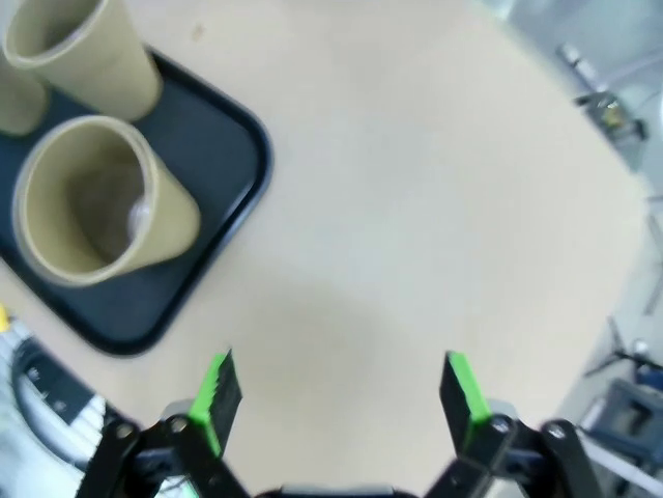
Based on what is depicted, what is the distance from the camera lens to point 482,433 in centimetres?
8.8

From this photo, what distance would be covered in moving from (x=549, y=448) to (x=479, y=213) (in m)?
0.311

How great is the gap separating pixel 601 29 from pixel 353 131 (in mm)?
2158

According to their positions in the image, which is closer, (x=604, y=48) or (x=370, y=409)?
(x=370, y=409)

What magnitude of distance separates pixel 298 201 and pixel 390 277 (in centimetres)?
10.9

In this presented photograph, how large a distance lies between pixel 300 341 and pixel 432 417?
0.162 metres

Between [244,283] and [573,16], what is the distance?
2.141 meters

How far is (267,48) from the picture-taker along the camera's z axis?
0.322 metres

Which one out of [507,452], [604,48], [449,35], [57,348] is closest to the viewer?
[507,452]

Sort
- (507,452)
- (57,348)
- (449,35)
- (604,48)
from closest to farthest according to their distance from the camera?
1. (507,452)
2. (57,348)
3. (449,35)
4. (604,48)

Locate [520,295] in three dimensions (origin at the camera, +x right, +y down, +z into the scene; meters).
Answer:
(0.197, 0.039, 0.372)

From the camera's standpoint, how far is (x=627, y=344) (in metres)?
1.459

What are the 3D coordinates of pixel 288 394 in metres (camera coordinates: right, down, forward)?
(-0.046, 0.127, 0.337)

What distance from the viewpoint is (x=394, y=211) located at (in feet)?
1.137

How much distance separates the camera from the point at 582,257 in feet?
1.267

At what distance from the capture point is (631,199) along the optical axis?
1.310ft

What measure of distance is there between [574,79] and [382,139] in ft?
5.485

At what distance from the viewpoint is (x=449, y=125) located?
352 mm

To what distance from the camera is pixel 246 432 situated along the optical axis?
1.088ft

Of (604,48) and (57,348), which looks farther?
(604,48)

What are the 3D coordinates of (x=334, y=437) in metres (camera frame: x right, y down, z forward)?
(-0.003, 0.176, 0.346)

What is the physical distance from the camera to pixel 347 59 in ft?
1.097

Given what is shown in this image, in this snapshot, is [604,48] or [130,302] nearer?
[130,302]
